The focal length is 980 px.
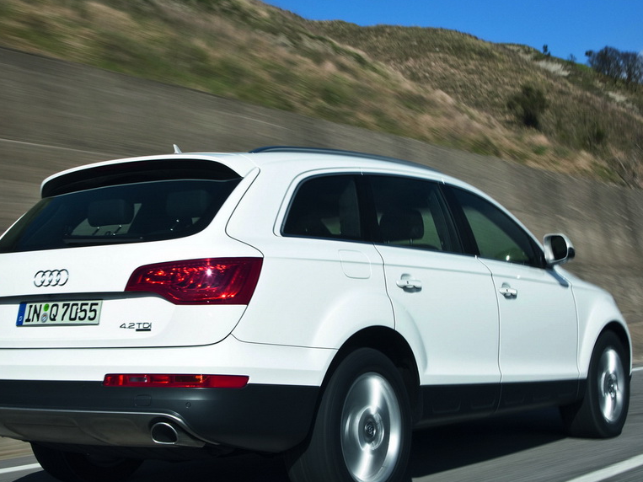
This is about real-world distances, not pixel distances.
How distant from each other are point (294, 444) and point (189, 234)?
1124mm

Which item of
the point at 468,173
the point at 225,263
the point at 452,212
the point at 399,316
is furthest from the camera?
the point at 468,173

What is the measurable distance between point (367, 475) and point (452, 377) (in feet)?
3.18

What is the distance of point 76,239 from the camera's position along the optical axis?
15.9ft

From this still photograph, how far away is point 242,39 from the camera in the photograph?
20.1 metres

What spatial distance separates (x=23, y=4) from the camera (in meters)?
14.3

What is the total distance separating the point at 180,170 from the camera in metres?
4.94

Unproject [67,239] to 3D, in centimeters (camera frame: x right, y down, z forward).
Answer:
(-127, -1, 489)

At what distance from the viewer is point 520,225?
7.17 meters

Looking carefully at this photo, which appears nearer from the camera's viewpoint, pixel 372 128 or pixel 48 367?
pixel 48 367

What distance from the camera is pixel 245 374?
4.42 m

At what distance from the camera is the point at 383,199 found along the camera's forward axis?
5.75 meters

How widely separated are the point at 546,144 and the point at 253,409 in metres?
28.4

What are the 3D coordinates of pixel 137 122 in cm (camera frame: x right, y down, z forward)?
(-198, -127, 1058)

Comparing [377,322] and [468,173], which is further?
[468,173]

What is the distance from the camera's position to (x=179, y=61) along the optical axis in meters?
16.4

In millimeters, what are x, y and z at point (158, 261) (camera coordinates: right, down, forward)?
(-741, 94, 4461)

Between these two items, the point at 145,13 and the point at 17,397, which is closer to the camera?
the point at 17,397

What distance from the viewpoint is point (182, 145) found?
11180mm

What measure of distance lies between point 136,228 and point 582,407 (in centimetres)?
418

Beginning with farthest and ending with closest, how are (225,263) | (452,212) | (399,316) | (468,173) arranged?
(468,173), (452,212), (399,316), (225,263)

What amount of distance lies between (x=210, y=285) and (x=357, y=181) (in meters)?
1.50

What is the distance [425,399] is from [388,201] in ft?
3.85
